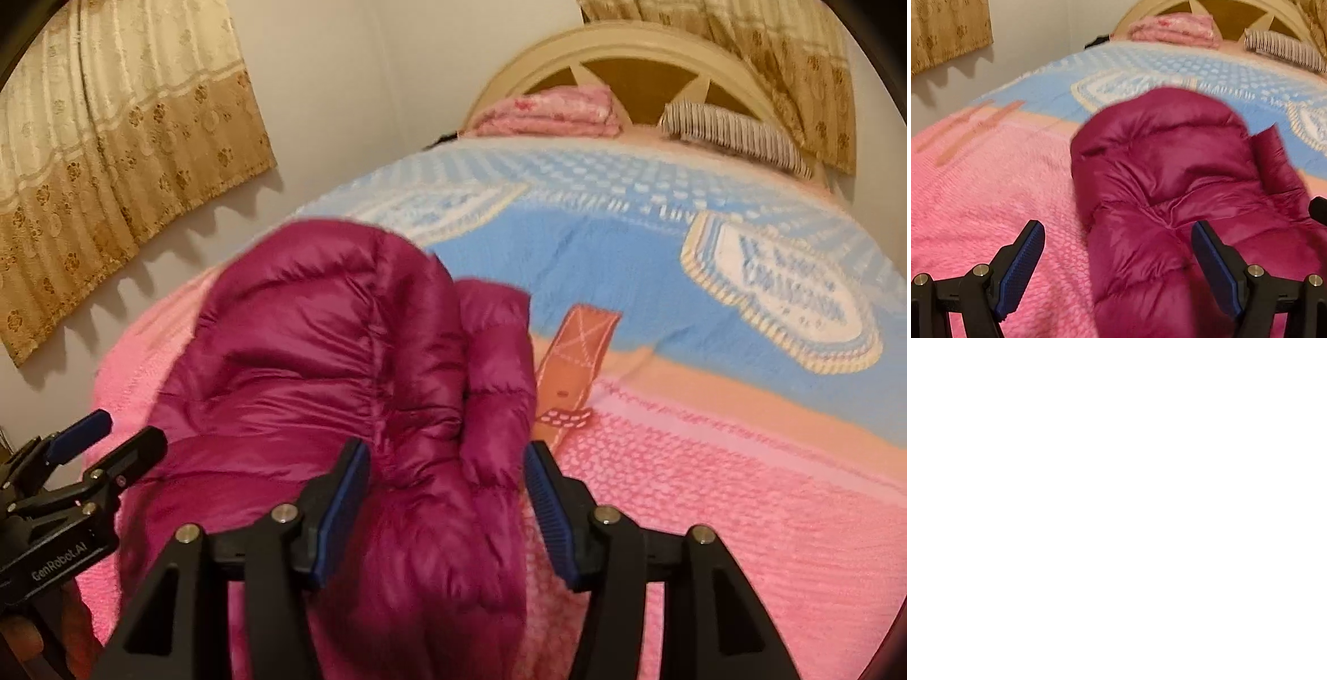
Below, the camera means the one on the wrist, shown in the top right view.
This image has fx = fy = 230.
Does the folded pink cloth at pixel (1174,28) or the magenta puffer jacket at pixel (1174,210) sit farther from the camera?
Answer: folded pink cloth
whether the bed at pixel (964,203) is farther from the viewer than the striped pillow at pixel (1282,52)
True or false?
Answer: false
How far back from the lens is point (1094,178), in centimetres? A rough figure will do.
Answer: 18
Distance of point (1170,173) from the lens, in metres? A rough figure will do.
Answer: 0.18
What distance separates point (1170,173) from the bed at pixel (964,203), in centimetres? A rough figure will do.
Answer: 26
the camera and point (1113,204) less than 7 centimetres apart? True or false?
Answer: false
